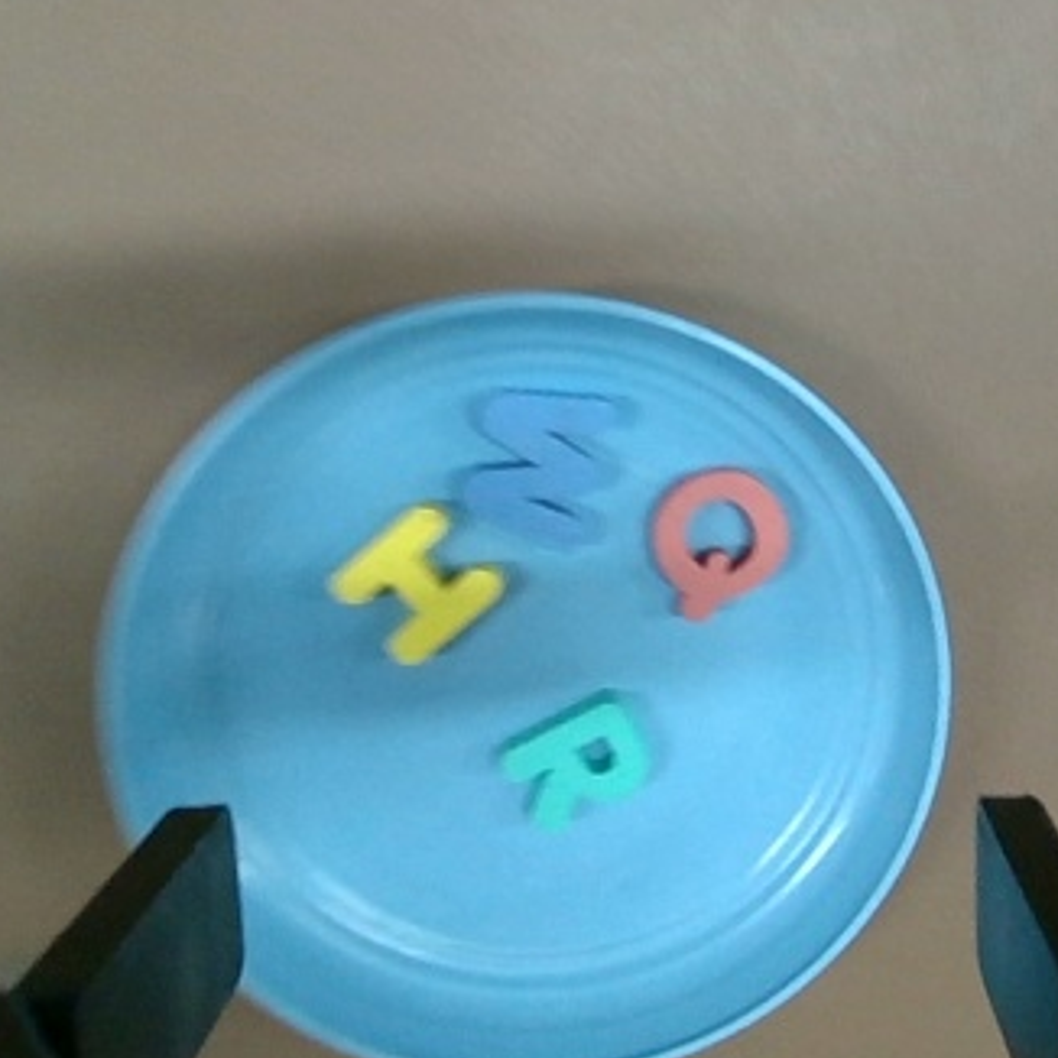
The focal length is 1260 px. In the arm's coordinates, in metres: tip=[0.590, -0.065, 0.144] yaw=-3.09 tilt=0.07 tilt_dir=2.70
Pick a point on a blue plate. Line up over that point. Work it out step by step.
Blue plate: pixel (296, 780)
Where the gripper would land: (602, 512)
Gap right in the image: about -0.077 m
Gap up in the image: about -0.065 m
Image right, in the arm's axes = (cos(yaw), sin(yaw)) = (cos(-3.09), sin(-3.09)) = (-0.999, -0.052)
Image up, in the arm's axes = (-sin(yaw), cos(yaw)) = (0.052, -0.999)
Move = gap right * image right + gap up * image up = -0.077 * (-0.999, -0.052) + (-0.065) * (0.052, -0.999) = (0.074, 0.069) m
Goal = tip + move = (0.590, -0.065) + (0.074, 0.069) = (0.664, 0.004) m
Length of the move = sqrt(0.074^2 + 0.069^2) = 0.101 m
Lined up before the move (within 0.02 m)? 0.101 >= 0.02, so no
